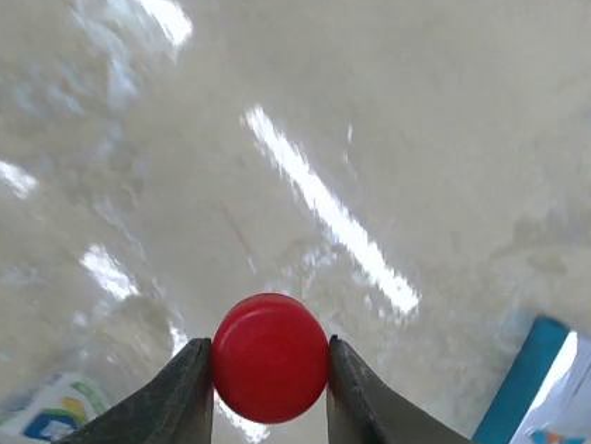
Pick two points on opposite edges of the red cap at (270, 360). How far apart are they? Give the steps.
Physical size ≈ 3.3 cm
Edges: (270, 293), (270, 423)
Size in the image = 423 - 293 = 130 px
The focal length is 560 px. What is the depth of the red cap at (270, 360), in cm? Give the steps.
Depth = focal length * physical size / size in the image = 560 * 3.3 / 130 = 14.2 cm
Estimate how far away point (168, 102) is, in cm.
32.6
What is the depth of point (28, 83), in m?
0.319
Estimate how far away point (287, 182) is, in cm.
33.8
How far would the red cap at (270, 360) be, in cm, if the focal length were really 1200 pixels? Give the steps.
Depth = focal length * physical size / size in the image = 1200 * 3.3 / 130 = 30.5 cm
